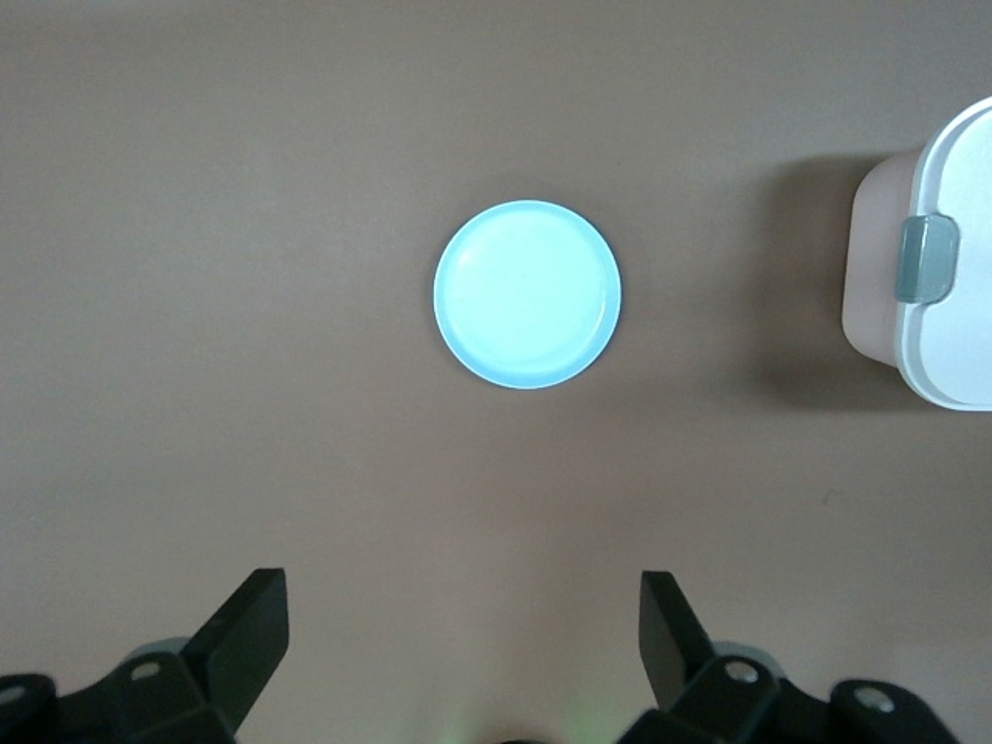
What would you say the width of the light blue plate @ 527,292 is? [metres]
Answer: 0.187
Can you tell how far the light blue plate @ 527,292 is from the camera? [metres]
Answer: 0.609
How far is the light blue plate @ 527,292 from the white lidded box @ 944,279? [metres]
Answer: 0.347
